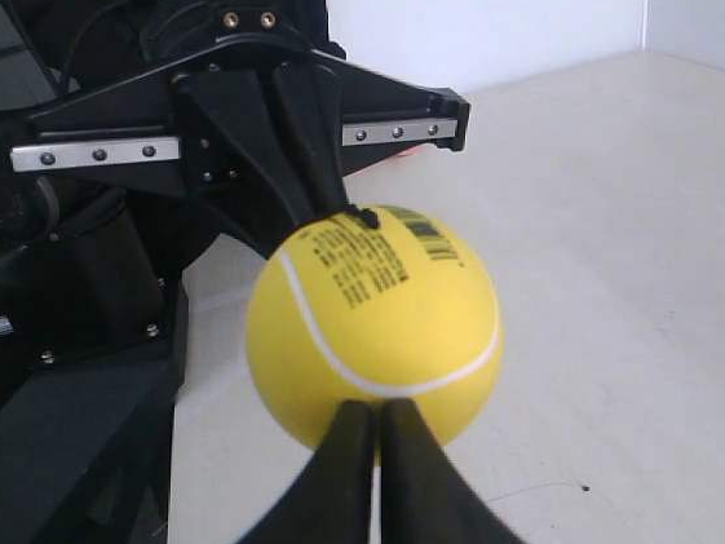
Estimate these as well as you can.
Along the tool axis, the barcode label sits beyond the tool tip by 24 millimeters.
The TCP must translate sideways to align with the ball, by 2 millimeters left.
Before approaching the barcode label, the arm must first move 12 millimeters right and 31 millimeters up.
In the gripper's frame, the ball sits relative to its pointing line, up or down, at 24 millimeters up.
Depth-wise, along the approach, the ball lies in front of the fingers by 5 millimeters.
